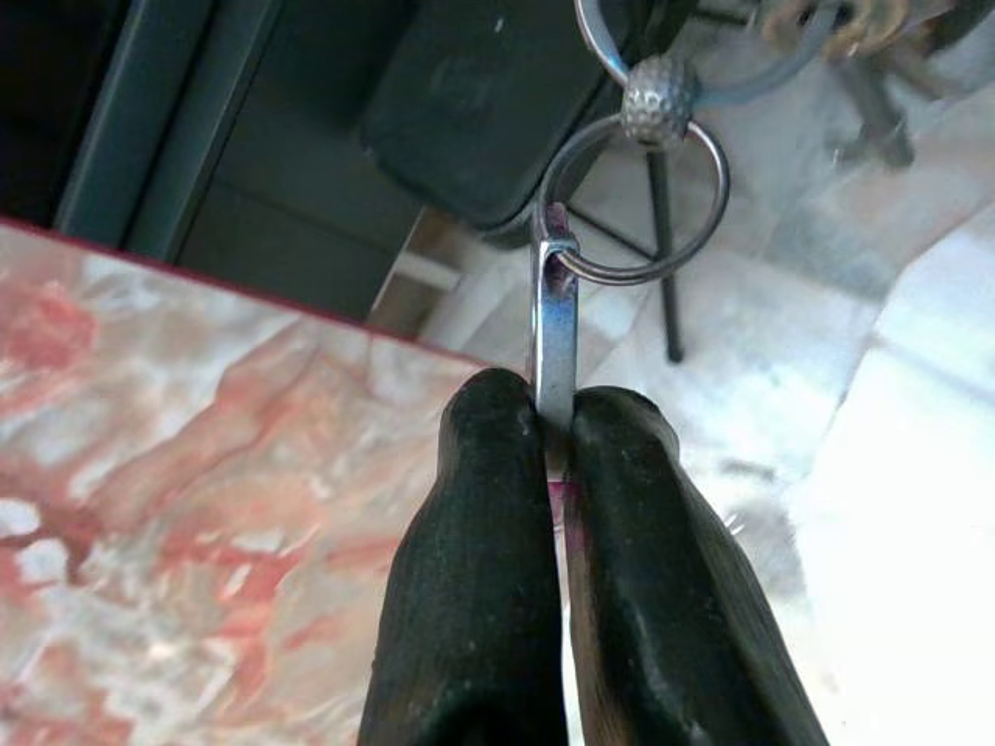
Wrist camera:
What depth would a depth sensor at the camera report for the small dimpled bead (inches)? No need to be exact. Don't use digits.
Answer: Four inches.
